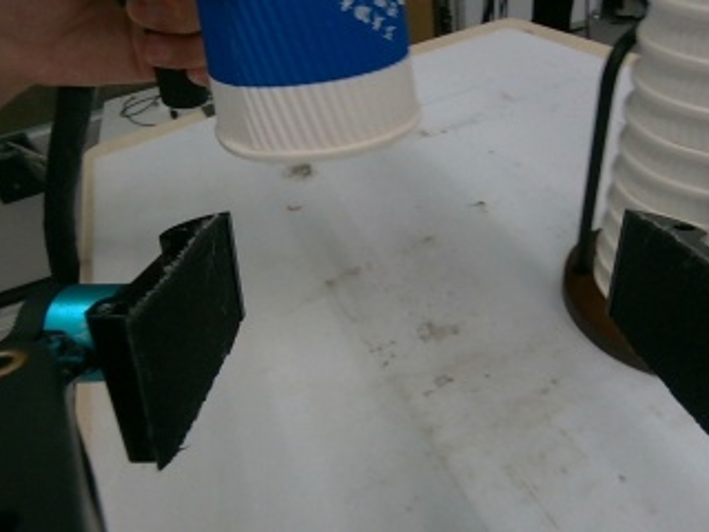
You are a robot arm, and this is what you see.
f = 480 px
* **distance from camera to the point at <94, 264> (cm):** 35.9
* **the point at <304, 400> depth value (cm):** 23.5
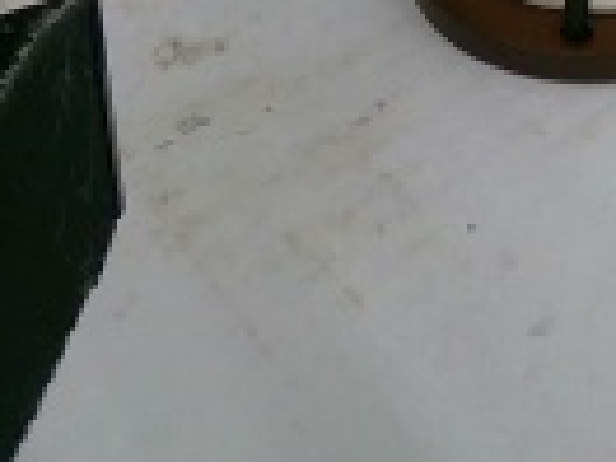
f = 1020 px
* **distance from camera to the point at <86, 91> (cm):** 10.5
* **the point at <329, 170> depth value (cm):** 25.9
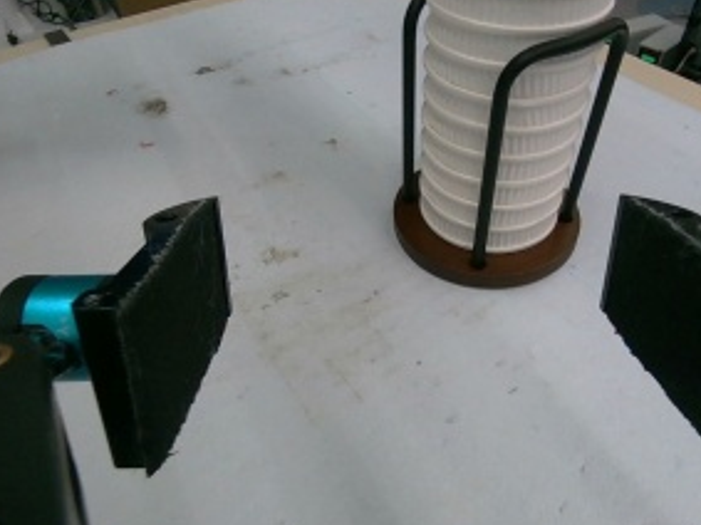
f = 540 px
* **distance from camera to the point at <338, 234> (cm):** 32.1
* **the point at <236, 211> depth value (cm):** 34.0
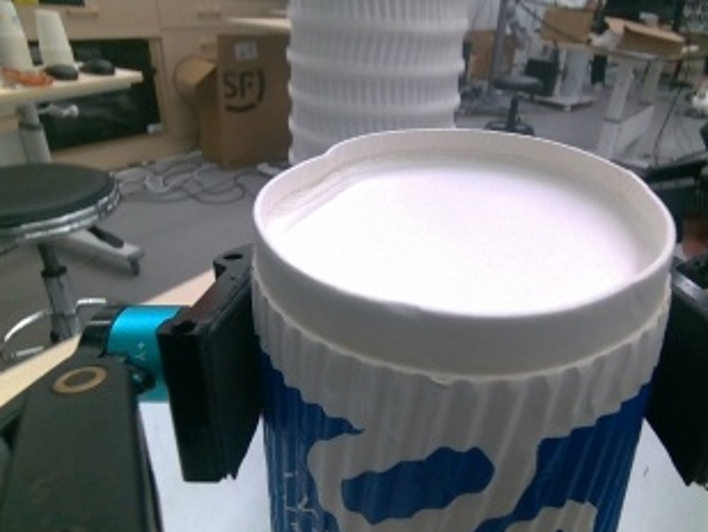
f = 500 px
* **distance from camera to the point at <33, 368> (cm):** 42.6
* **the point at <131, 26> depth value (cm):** 241.7
